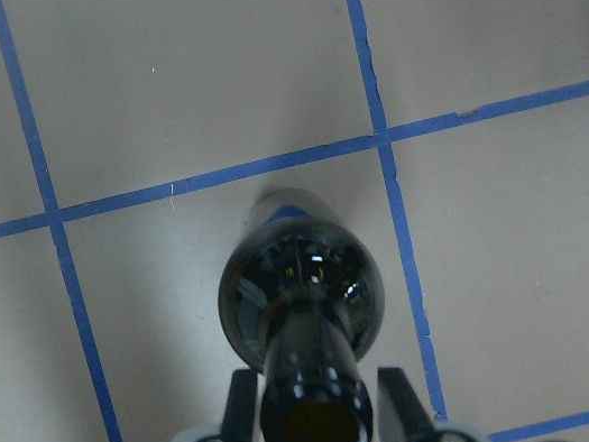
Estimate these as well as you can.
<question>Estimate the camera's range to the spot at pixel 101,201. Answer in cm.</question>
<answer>The spot at pixel 101,201 sits about 37.0 cm away.</answer>
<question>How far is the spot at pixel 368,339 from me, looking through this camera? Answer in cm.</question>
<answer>21.1 cm.</answer>
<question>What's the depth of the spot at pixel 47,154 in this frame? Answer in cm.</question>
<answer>Its depth is about 36.5 cm.</answer>
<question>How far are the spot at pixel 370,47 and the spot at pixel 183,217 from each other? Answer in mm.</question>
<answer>Somewhere around 179 mm.</answer>
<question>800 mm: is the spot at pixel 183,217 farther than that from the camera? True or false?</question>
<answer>false</answer>
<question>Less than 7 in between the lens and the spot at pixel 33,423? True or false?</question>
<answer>false</answer>
